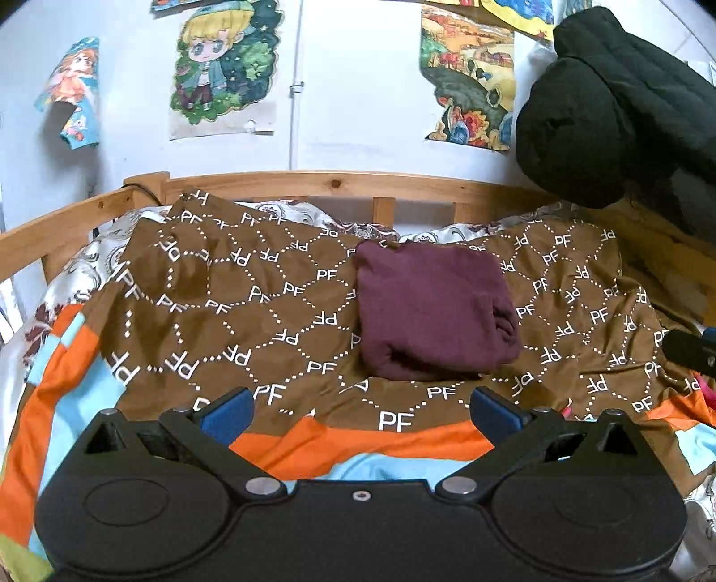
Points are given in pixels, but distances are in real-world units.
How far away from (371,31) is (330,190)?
1.325ft

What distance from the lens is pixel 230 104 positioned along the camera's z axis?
600 mm

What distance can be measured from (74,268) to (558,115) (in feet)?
2.562

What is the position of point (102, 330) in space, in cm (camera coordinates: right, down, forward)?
(-21.1, 1.8, 21.2)

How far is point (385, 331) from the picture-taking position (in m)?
0.354

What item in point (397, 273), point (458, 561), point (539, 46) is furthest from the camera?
point (539, 46)

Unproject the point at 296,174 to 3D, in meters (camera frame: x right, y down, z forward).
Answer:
(-0.136, -0.275, 0.641)

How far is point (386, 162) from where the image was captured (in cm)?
71.0

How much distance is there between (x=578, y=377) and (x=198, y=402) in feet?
1.406

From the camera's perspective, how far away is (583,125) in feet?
1.327

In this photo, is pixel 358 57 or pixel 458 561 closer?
pixel 458 561

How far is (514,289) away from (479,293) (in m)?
0.138

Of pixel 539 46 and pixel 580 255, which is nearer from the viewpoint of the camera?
pixel 580 255

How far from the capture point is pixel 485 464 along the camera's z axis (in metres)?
0.067

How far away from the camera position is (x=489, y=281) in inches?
17.61

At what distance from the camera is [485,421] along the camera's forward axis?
4.79 inches

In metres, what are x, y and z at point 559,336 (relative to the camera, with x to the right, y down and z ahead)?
(0.288, 0.042, 0.428)

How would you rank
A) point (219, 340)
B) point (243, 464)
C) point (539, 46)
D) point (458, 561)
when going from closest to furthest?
point (458, 561)
point (243, 464)
point (219, 340)
point (539, 46)

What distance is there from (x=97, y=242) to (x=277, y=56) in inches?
21.04

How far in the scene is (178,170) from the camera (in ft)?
2.109

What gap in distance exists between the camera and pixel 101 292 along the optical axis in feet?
0.735

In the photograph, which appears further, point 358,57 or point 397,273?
point 358,57

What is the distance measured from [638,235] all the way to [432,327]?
57.9cm
